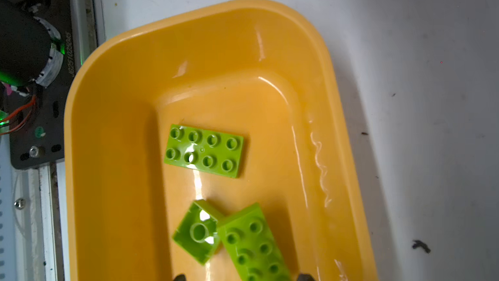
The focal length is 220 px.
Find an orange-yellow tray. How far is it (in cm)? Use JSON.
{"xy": [72, 169], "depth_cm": 13.2}
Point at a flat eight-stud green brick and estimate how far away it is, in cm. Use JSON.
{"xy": [203, 151], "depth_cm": 17.7}
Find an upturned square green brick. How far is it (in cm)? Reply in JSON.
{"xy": [198, 232], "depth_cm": 16.8}
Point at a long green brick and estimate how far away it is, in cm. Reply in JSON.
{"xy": [255, 254], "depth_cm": 14.9}
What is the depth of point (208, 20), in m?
0.13
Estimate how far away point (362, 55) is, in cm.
17.5
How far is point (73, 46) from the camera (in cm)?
21.6
